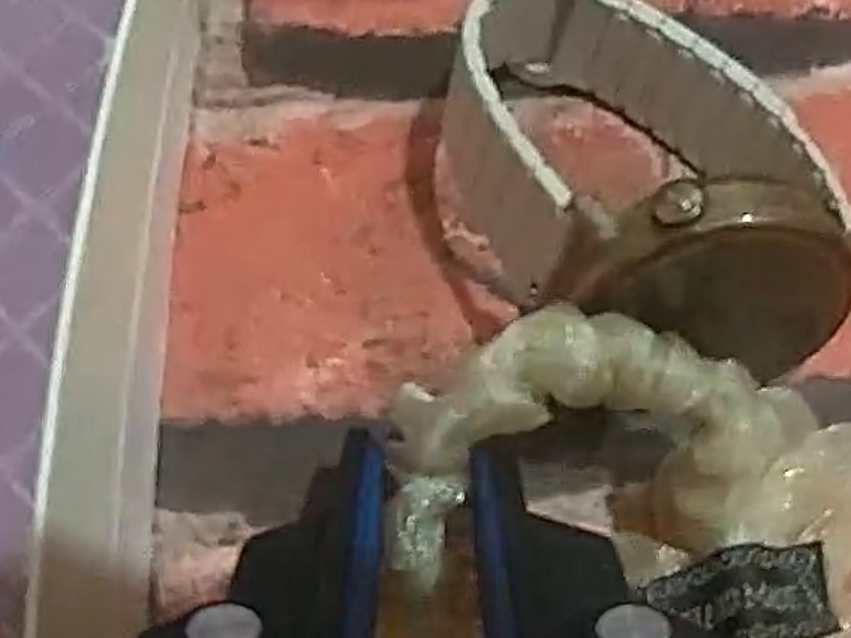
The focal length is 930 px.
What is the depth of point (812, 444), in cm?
12.0
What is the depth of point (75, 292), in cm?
12.0
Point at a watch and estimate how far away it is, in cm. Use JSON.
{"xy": [739, 259], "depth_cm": 11.3}
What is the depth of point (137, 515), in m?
0.130
